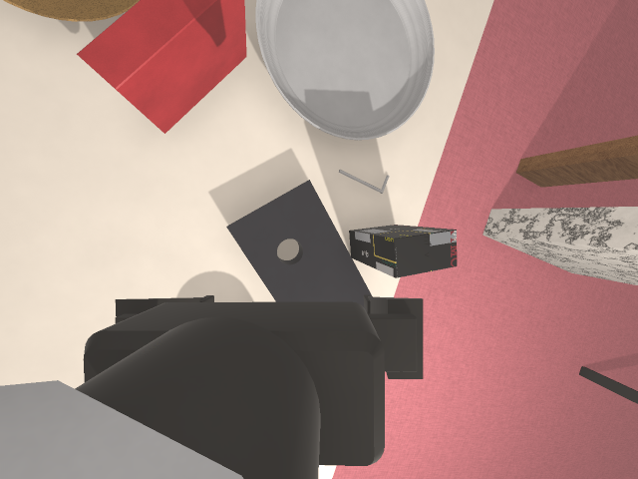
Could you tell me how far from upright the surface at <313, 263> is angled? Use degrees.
90 degrees

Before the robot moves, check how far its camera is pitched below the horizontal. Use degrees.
73 degrees

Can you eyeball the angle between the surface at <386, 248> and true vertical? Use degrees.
0 degrees

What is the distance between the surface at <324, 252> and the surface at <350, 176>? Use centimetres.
12 centimeters

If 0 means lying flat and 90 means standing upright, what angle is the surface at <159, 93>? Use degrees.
90 degrees

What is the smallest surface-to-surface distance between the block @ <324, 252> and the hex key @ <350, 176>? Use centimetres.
5 centimeters

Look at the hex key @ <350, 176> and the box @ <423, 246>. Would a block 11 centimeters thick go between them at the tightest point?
no

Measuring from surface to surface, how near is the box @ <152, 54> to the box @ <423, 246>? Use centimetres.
25 centimeters

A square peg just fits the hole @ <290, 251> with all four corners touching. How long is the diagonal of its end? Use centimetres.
3 centimeters

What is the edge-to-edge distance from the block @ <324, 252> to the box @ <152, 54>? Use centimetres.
13 centimeters

